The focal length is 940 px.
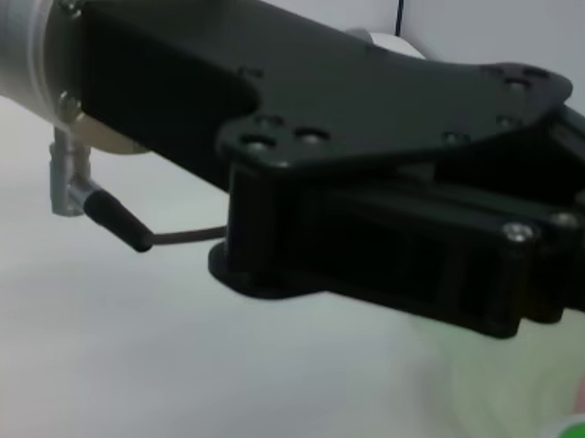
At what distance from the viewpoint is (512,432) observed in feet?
1.403

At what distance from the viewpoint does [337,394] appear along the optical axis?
45.0 centimetres

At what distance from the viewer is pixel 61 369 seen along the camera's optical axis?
45.4 centimetres

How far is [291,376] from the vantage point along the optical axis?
459 mm

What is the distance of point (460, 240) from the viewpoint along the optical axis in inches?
6.33

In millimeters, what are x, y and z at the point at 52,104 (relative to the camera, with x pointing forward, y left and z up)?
(222, 55, 26)

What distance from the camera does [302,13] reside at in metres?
0.842

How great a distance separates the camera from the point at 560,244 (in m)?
0.168

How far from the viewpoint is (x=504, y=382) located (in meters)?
0.453

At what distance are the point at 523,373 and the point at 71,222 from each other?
0.272 metres

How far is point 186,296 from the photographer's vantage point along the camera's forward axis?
1.670 feet

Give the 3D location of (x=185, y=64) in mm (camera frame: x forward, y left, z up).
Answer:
(197, 22, 31)

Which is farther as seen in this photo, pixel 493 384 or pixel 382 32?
pixel 382 32

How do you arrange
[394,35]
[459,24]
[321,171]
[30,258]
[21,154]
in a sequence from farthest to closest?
[394,35] → [459,24] → [21,154] → [30,258] → [321,171]

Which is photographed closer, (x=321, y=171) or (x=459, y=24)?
(x=321, y=171)

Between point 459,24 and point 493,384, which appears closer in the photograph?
point 493,384

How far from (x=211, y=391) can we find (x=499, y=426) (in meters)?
0.135

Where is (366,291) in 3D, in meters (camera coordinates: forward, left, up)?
(0.171, -0.013, -0.013)

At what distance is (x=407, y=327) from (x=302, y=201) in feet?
1.122

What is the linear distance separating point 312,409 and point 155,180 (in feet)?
0.744

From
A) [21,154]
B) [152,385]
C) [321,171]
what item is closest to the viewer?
[321,171]

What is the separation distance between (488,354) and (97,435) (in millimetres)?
188

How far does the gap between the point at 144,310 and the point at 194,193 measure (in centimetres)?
12.4
